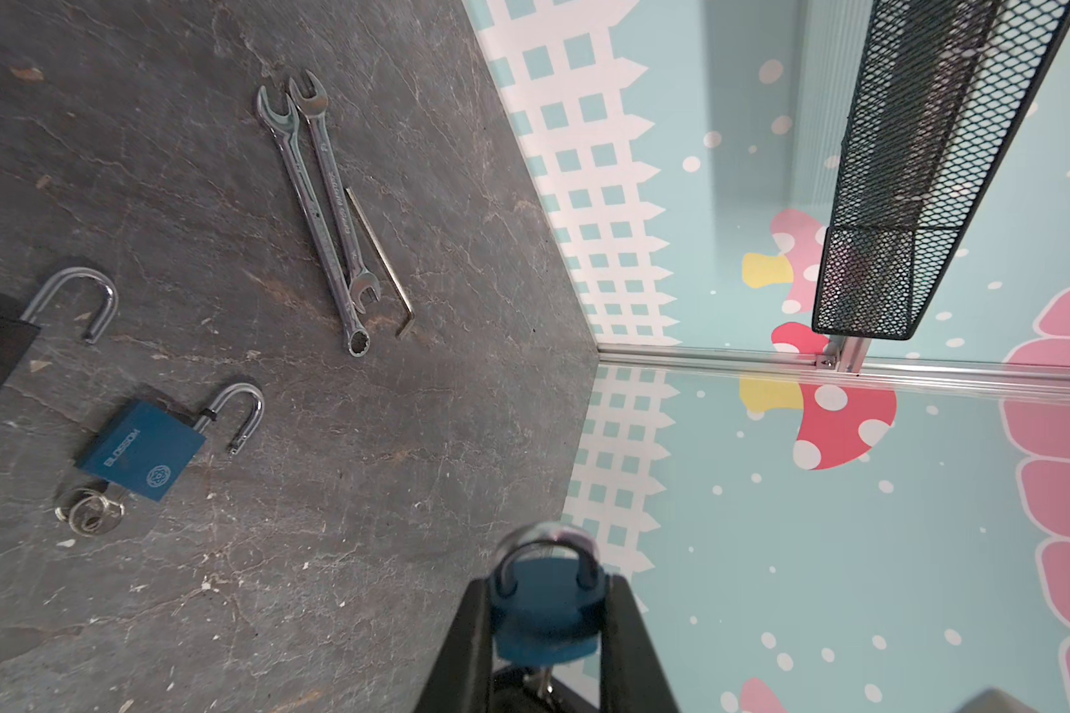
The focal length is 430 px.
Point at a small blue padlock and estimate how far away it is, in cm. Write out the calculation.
Position in the image: (546, 593)
Opposite edges: (490, 598), (607, 591)
Size in the image = √((607 − 490)² + (598 − 591)²) = 117 px
Actual size ≈ 2.3 cm
Depth = focal length × actual size ÷ size in the image = 430 × 2.3 ÷ 117 = 8.5 cm
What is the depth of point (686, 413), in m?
0.81
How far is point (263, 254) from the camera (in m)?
0.27
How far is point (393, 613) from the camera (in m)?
0.39
